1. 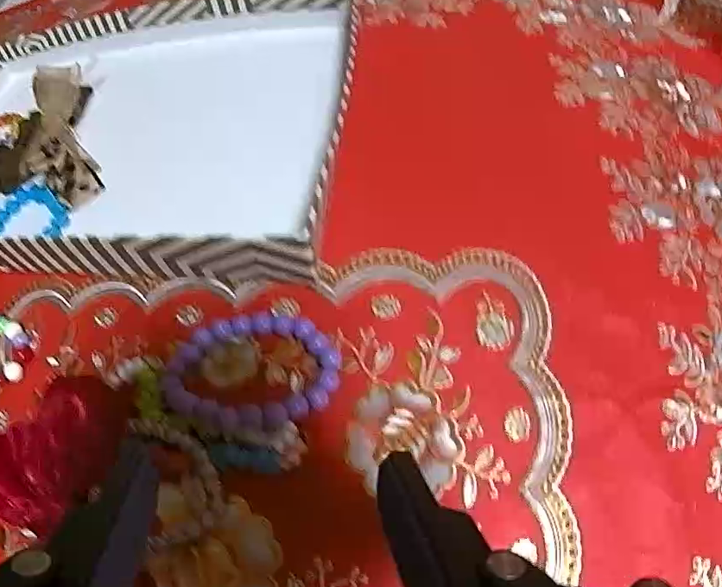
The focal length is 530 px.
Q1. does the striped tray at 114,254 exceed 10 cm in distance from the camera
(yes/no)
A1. yes

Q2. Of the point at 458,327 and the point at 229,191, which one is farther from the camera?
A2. the point at 229,191

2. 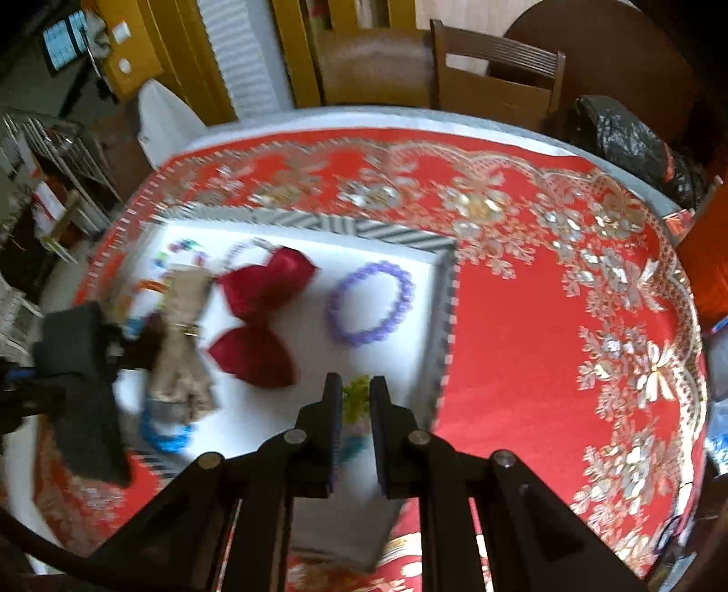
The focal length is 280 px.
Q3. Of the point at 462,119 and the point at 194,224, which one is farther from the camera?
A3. the point at 462,119

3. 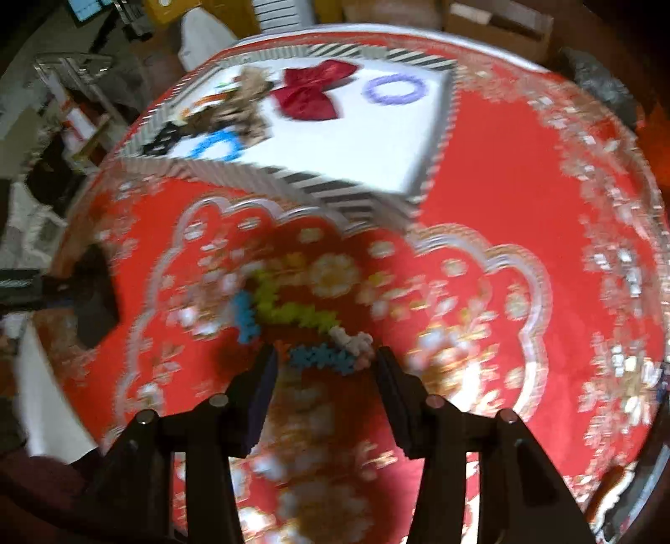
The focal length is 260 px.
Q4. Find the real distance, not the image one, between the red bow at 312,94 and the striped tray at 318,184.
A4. approximately 13.6 cm

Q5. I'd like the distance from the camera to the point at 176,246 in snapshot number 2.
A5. approximately 27.2 cm

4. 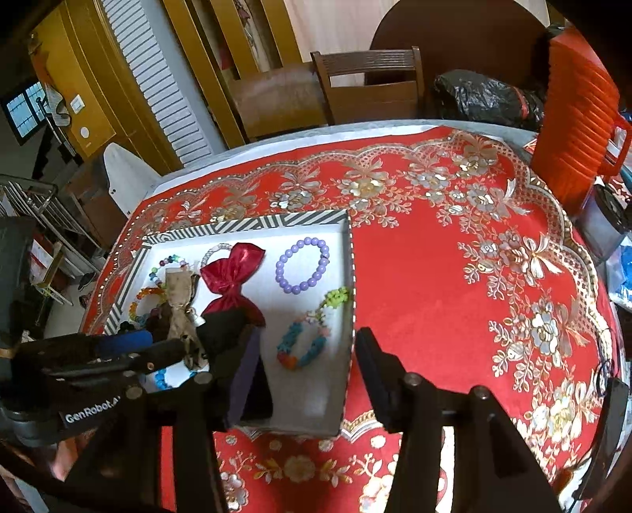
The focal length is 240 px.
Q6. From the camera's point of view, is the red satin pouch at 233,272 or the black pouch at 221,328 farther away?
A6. the red satin pouch

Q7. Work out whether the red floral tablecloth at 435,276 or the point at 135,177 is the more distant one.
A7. the point at 135,177

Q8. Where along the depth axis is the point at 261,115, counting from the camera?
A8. approximately 82.0 cm

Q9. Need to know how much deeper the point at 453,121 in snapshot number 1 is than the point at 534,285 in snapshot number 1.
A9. approximately 6.0 cm

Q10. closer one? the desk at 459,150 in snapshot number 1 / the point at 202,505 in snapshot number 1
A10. the point at 202,505 in snapshot number 1

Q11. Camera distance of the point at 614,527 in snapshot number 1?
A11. approximately 17.7 cm

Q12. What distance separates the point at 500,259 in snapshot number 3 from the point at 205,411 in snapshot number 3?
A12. approximately 17.2 cm

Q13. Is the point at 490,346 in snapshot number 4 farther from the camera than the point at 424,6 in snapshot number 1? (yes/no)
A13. no

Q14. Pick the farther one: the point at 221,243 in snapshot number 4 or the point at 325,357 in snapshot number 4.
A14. the point at 221,243 in snapshot number 4

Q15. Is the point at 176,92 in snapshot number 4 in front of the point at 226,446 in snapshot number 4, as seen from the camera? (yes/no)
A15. no

